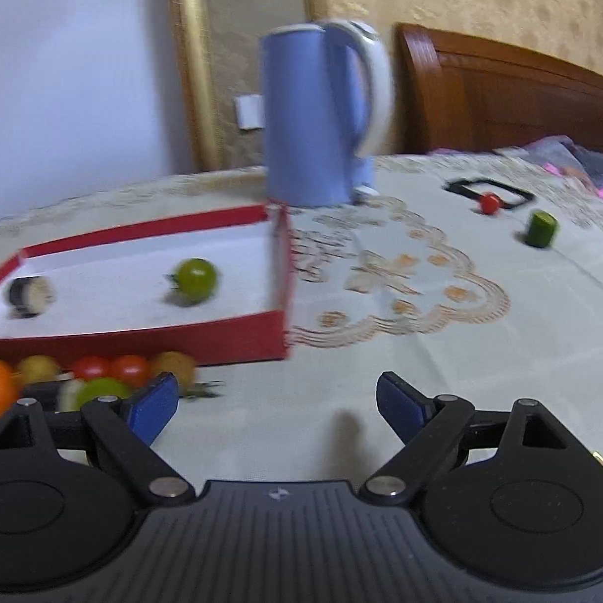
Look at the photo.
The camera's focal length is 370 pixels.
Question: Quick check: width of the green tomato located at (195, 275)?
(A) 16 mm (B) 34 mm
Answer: B

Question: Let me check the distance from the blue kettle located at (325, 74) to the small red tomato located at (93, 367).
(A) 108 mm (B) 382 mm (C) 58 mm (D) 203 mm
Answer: B

